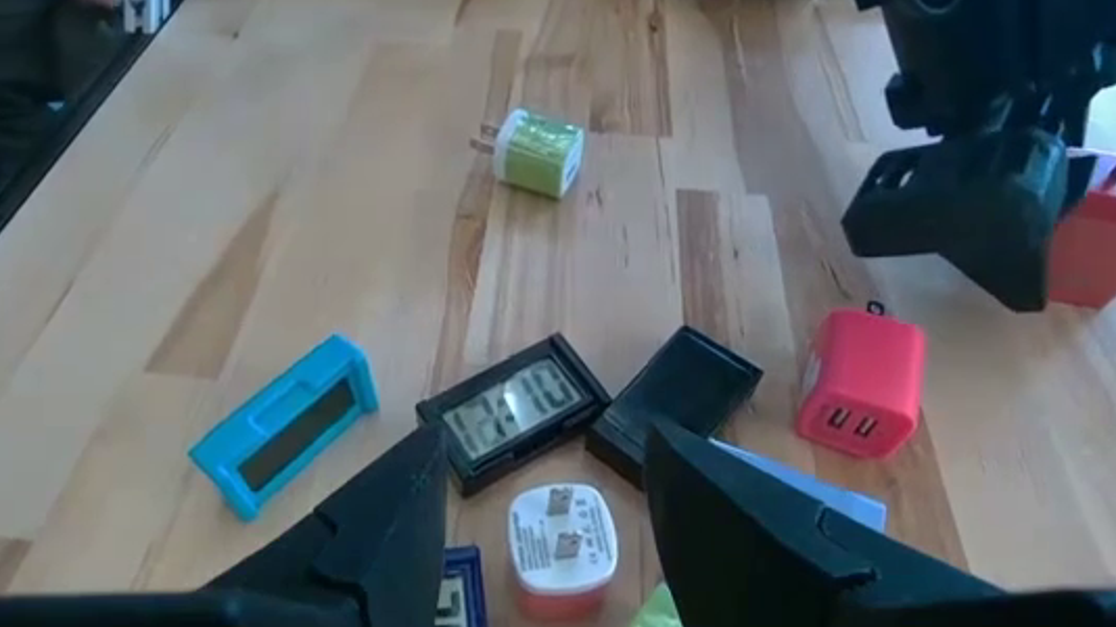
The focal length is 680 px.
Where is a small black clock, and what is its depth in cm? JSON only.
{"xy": [525, 406], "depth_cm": 24.7}
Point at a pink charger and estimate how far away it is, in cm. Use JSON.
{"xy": [561, 527], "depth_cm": 19.5}
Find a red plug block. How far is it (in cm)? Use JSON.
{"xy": [868, 352], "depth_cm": 23.3}
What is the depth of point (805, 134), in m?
0.356
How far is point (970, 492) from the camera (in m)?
0.236
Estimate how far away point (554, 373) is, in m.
0.255
